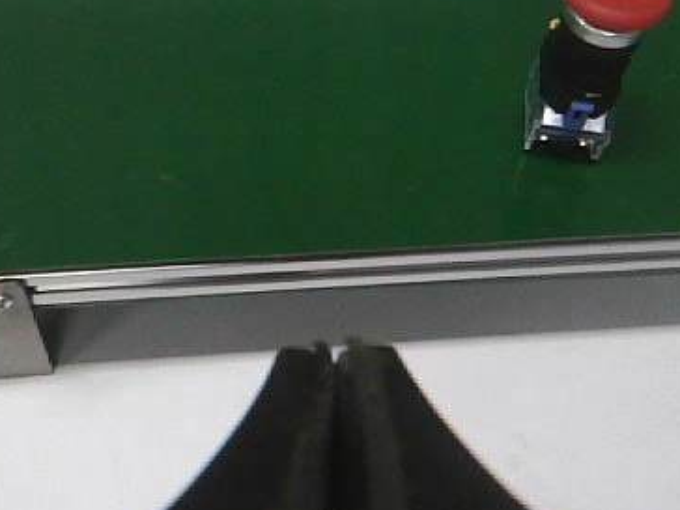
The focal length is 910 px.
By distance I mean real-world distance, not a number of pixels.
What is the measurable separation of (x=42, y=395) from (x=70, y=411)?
0.014 metres

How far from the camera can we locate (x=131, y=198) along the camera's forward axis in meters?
0.332

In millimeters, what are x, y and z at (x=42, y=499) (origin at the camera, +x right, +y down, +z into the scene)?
(-109, 89, 342)

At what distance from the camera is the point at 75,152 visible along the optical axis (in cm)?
34.2

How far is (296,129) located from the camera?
1.169ft

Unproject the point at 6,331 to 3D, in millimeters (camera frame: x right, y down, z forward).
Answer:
(-121, 28, 335)

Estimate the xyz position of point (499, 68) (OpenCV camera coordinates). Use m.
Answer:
(0.067, -0.079, 0.383)

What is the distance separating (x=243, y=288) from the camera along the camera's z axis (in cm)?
33.3

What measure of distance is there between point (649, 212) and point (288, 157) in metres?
0.137

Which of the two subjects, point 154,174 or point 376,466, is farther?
point 154,174

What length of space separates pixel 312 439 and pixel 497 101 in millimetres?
297

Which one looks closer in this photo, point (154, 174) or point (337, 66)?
point (154, 174)

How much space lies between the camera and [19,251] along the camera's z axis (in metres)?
0.316

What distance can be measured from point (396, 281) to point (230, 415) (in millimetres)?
87

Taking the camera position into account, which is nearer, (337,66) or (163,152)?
(163,152)

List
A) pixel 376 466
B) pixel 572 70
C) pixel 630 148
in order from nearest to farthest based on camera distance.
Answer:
pixel 376 466 < pixel 572 70 < pixel 630 148

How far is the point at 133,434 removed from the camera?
1.172ft

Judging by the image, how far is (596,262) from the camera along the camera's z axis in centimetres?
34.5

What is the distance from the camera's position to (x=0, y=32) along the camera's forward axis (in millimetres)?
374

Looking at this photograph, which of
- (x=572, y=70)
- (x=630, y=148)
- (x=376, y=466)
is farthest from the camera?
(x=630, y=148)

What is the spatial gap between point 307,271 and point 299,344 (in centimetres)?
6.3

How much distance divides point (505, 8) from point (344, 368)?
32.4 centimetres

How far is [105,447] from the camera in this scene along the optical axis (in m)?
0.354
